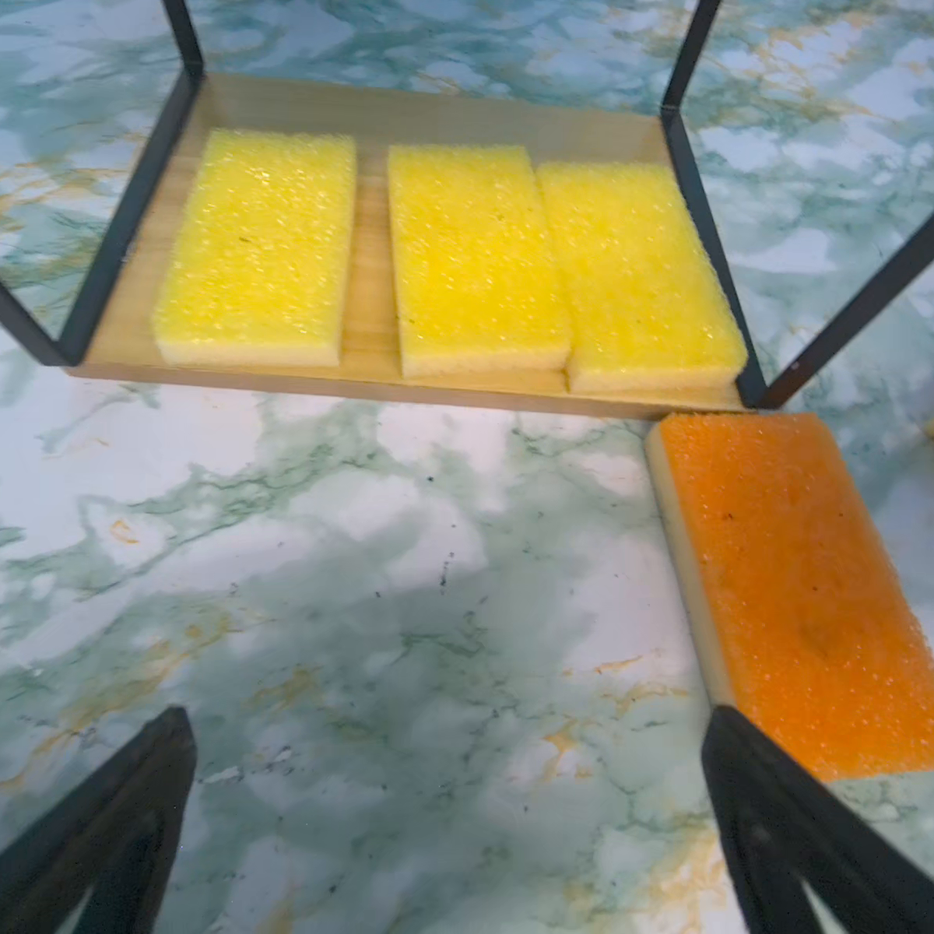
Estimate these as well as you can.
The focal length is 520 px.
Query: Would pushing the orange rectangular foam sponge near (810,644) to the left, as seen from the camera, move it toward the bright yellow rectangular sponge near (254,280)?
Result: yes
Query: If the orange rectangular foam sponge near (810,644) tows the bright yellow rectangular sponge near (254,280) behind it, which way is the pair heading in the image, left or right?
Result: right
